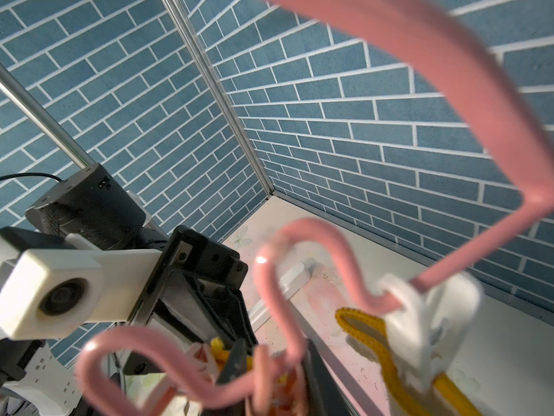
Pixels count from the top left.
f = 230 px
Of the spot at pixel <499, 393> and the spot at pixel <45, 334>, which one is farther from the camera? -> the spot at pixel <499, 393>
Which is the closer of the two, the spot at pixel <449, 13> or the spot at pixel <128, 115>? -> the spot at pixel <449, 13>
Say the depth of the spot at pixel <321, 339>. [inches] -> 19.0 inches
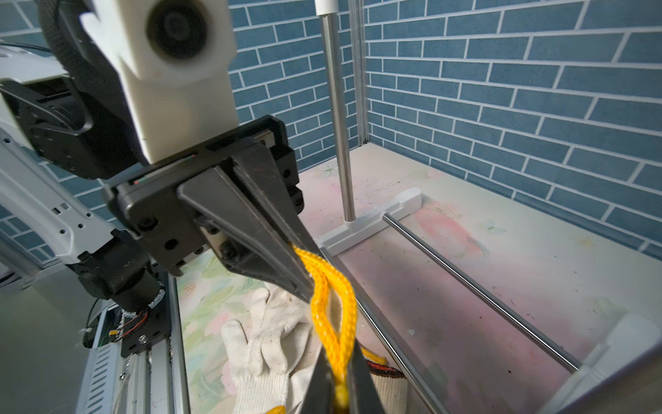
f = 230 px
Of the spot at pixel <524, 384> and the spot at pixel <355, 400>, which one is farther from the camera? -> the spot at pixel <524, 384>
Which is the closer of the two, the spot at pixel <316, 72> or the spot at pixel <84, 361>? -> the spot at pixel <84, 361>
Say the depth of the spot at pixel <402, 69>. [inches] -> 26.7 inches
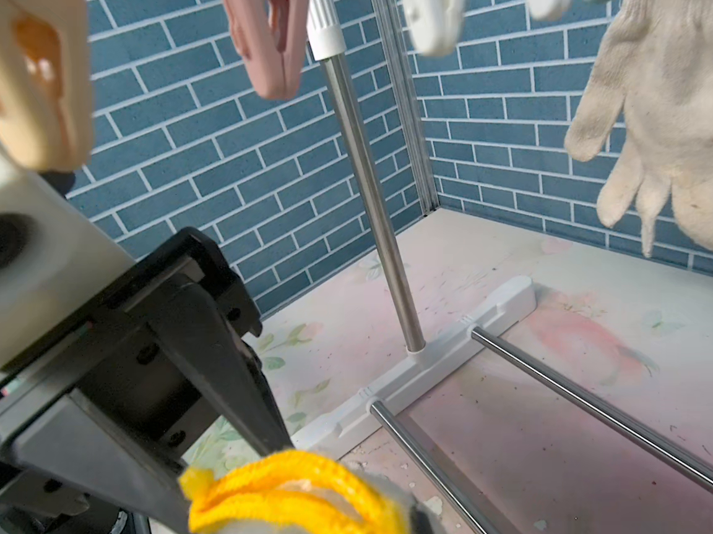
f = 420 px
Of the spot at pixel <356, 429> and the spot at pixel <324, 65>, which one is farther from the camera? -> the spot at pixel <356, 429>
Which is the closer of the two, the spot at pixel <128, 311> or the spot at pixel <672, 178>? -> the spot at pixel <128, 311>
Say the depth of the spot at pixel <617, 200>. [inches] -> 12.0 inches
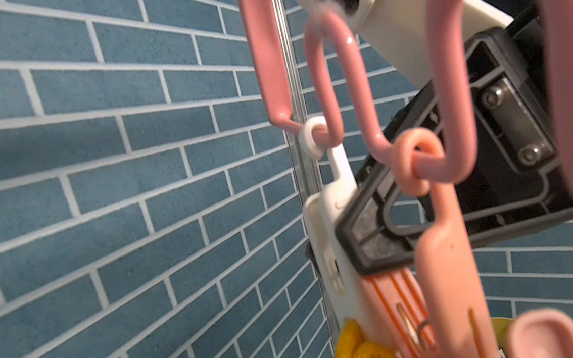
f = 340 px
Of the spot at pixel <335, 183> and the spot at pixel <515, 303>, which one is farther from the camera? -> the spot at pixel <515, 303>
Which is the closer of the two, the spot at pixel <339, 224> or the spot at pixel <138, 199>? -> the spot at pixel <339, 224>
Say the depth of the spot at pixel <273, 319>. [inches] -> 21.5 inches
